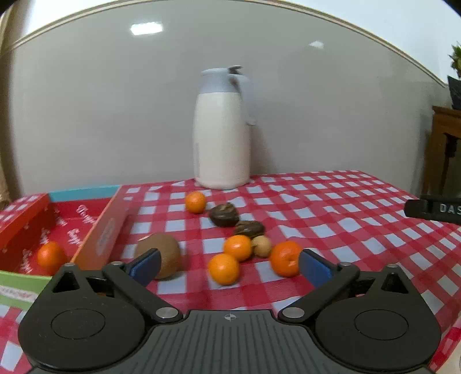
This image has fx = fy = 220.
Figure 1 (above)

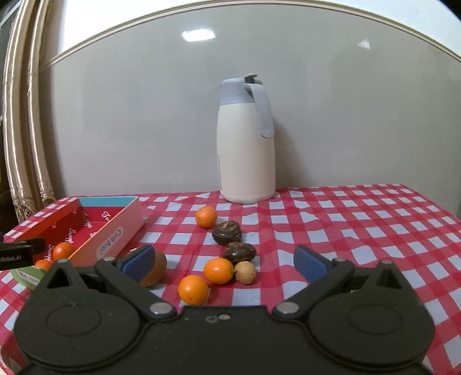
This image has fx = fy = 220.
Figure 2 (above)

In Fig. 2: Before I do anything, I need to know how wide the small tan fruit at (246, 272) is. Best guess: 2.5 centimetres.
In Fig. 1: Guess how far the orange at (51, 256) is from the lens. Depth: 17.8 centimetres.
